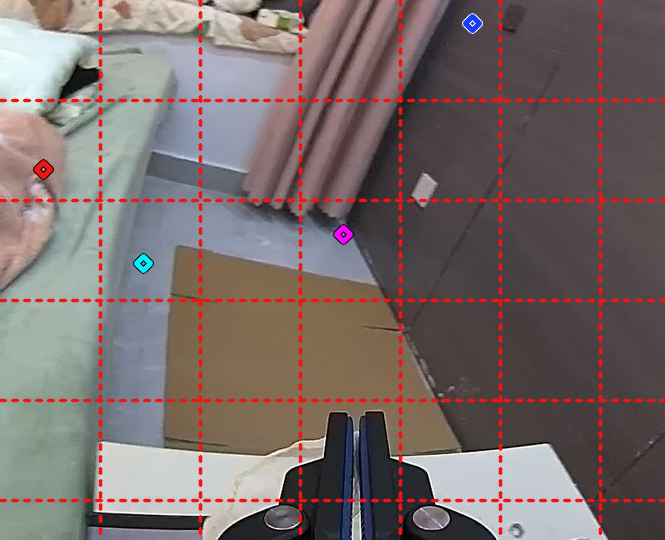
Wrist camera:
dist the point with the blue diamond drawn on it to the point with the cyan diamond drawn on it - 126.4 cm
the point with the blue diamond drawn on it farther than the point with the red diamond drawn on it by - 91.0 cm
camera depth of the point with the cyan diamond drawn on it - 118.7 cm
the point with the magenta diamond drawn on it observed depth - 182.5 cm
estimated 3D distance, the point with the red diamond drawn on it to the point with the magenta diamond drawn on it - 144.3 cm
